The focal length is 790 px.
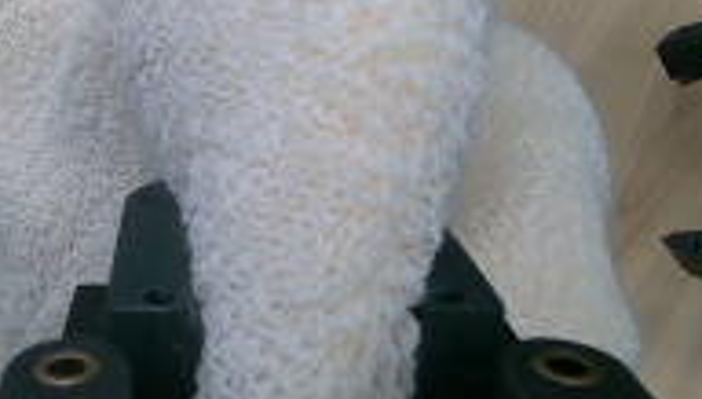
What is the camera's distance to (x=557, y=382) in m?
0.074

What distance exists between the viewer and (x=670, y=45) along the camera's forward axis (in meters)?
0.348

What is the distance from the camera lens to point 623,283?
1.145 feet

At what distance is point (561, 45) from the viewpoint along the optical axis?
1.314ft

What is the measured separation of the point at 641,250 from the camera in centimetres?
35.7

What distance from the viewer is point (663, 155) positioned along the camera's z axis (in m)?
0.379

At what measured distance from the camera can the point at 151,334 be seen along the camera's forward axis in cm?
7.5

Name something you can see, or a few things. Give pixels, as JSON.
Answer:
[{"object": "towel", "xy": [232, 126]}]

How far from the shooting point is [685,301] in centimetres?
34.9
